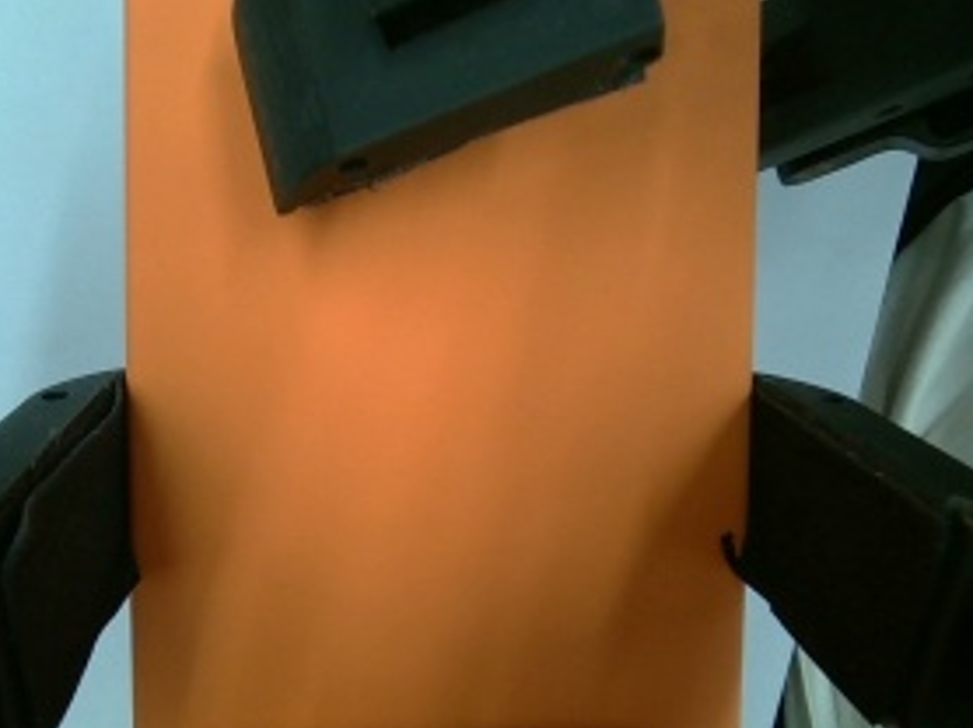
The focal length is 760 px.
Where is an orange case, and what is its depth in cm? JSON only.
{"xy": [439, 355], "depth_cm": 8.3}
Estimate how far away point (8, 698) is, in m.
0.06
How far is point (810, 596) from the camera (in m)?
0.08
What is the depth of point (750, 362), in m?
0.09
